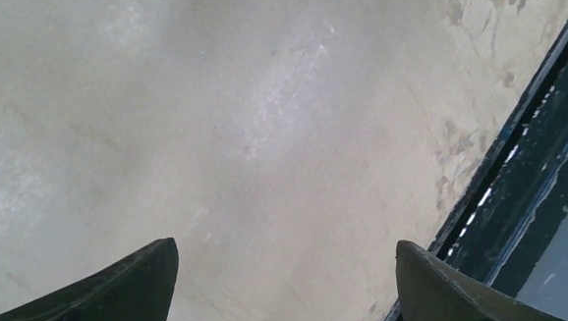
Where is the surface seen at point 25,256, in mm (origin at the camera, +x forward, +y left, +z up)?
(234, 140, -52)

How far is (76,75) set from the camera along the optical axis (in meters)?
0.227

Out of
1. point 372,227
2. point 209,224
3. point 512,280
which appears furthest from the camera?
point 512,280

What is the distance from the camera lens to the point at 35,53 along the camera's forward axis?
0.218m

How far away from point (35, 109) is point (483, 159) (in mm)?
329

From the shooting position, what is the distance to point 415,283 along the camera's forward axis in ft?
0.387

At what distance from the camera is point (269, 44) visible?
26.4 cm

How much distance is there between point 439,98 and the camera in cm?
32.5

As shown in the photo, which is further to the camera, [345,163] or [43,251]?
[345,163]

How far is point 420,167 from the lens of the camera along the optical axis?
1.084 ft

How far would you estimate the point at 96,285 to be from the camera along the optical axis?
10.0cm

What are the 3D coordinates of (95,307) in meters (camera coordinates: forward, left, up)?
(0.091, 0.040, -0.031)

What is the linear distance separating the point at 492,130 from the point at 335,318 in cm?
20.6

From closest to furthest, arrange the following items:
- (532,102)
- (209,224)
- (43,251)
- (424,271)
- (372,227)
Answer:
(424,271), (43,251), (209,224), (372,227), (532,102)

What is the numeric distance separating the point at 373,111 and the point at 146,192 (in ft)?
0.534

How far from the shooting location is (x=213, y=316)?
0.285 meters

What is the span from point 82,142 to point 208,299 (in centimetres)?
12.7

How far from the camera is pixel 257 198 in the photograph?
0.281 metres

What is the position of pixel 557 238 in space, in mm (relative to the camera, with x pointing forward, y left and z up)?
(408, -276, -78)

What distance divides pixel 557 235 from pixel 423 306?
38.3cm

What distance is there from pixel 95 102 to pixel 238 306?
16.0 centimetres

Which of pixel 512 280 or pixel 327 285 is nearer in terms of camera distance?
pixel 327 285

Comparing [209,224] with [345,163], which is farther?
[345,163]
